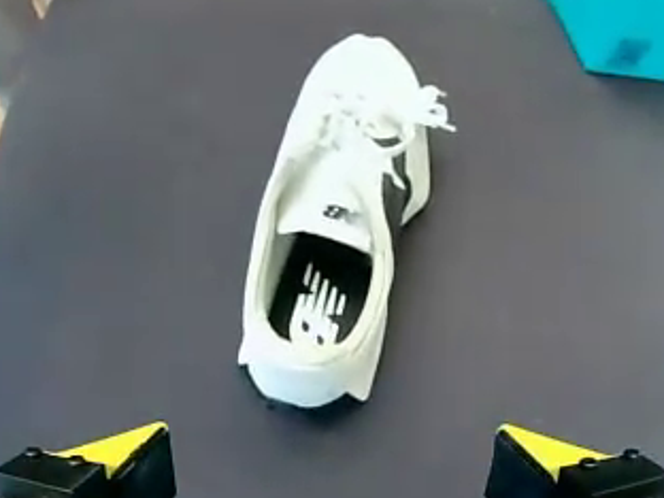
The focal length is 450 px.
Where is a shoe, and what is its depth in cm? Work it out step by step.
Pixel: (337, 226)
Endpoints: (263, 200), (391, 239)
Apparent size = sqrt((391 - 263)**2 + (239 - 200)**2) = 134 px
Actual size ~ 7.5 cm
Distance from the camera = focal length * actual size / apparent size = 450 * 7.5 / 134 = 25.2 cm
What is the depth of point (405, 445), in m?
0.291
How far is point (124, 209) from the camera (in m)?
0.350
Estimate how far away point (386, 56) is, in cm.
31.0
